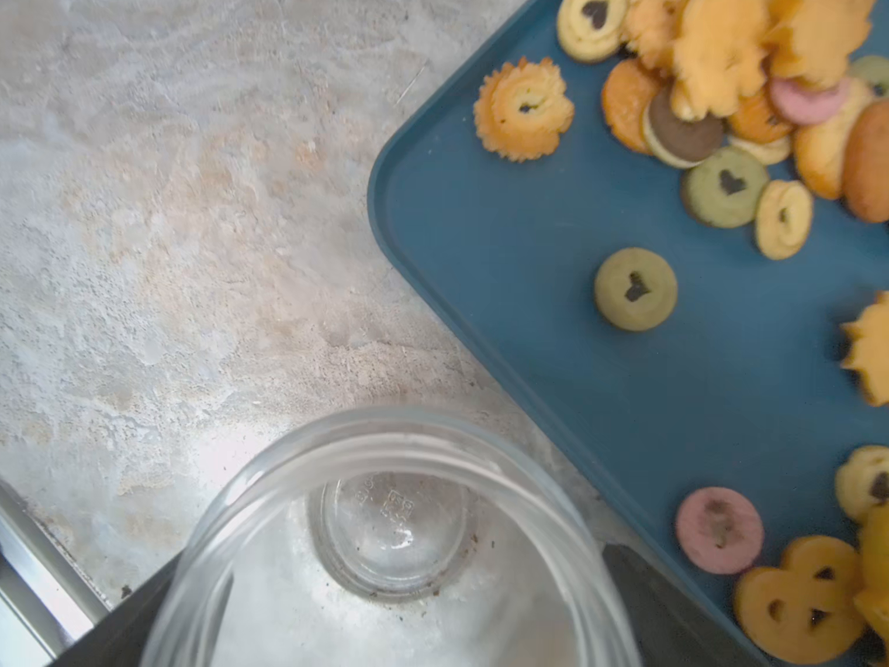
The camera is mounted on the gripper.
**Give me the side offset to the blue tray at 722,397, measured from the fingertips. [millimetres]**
128 millimetres to the right.

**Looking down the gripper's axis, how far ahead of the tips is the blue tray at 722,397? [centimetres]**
7.2 centimetres.

